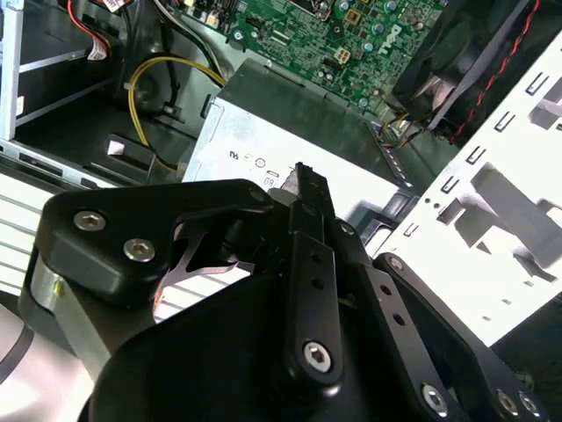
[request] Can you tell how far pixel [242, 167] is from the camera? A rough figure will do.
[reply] approx. 9 in
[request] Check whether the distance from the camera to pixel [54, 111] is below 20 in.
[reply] yes
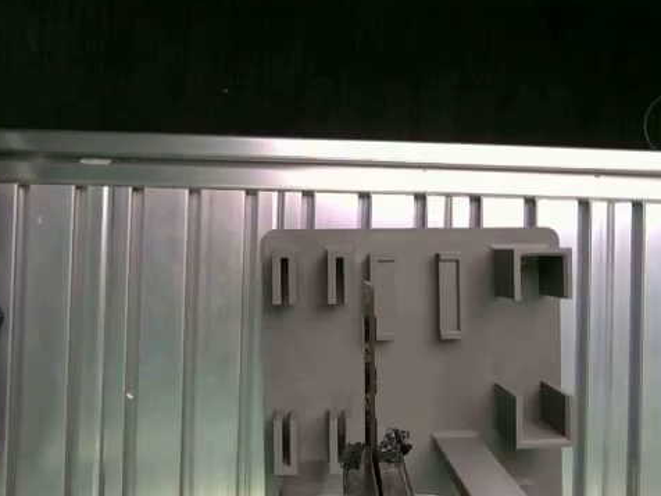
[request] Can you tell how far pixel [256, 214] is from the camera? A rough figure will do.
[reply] approx. 15 in
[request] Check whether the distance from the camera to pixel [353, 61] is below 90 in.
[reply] yes
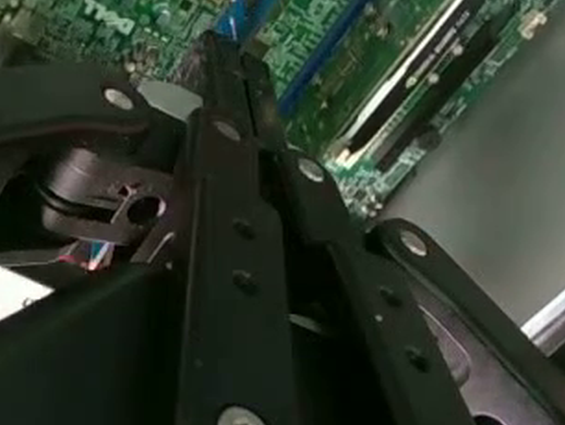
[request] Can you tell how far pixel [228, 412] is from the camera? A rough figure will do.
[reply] approx. 3 in
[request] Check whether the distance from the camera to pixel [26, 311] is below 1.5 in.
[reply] no
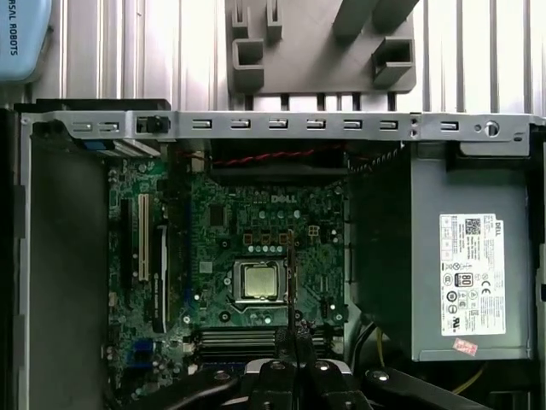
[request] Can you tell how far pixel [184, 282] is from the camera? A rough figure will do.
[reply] approx. 13 in
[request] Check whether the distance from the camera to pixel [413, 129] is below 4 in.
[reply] no
